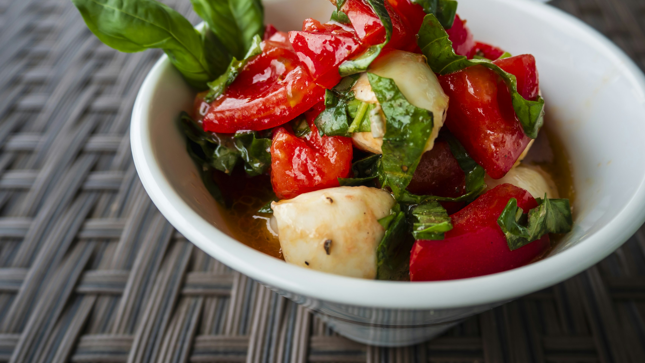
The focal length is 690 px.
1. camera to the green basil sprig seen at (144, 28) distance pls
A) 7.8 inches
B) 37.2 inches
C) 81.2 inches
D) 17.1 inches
A) 7.8 inches
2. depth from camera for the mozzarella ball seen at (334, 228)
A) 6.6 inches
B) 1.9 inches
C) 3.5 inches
A) 6.6 inches
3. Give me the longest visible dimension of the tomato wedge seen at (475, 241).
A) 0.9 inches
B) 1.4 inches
B) 1.4 inches
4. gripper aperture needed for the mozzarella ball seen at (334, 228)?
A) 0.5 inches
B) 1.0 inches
B) 1.0 inches
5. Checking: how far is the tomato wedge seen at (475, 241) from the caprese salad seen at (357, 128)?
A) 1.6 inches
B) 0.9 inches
A) 1.6 inches
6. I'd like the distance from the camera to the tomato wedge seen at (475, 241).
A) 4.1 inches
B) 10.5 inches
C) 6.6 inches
C) 6.6 inches
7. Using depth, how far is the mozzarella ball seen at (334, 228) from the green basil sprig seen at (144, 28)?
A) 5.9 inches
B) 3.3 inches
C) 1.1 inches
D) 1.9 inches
B) 3.3 inches
